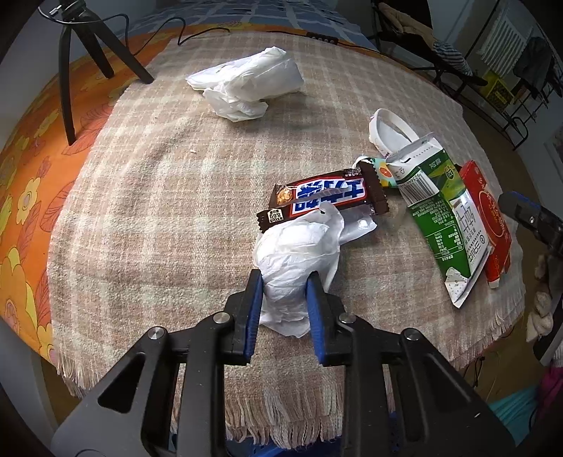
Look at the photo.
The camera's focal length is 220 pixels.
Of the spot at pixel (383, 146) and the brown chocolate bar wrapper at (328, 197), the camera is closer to the brown chocolate bar wrapper at (328, 197).
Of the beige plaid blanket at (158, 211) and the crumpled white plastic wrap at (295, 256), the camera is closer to the crumpled white plastic wrap.
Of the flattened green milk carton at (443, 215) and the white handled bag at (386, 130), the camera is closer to the flattened green milk carton.
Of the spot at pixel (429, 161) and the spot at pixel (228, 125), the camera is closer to the spot at pixel (429, 161).
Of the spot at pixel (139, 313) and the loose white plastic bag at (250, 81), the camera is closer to the spot at pixel (139, 313).
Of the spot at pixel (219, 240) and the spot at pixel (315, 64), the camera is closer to the spot at pixel (219, 240).
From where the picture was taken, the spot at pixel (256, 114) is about 171 millimeters away.
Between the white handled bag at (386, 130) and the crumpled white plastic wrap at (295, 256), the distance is 174 millimeters.
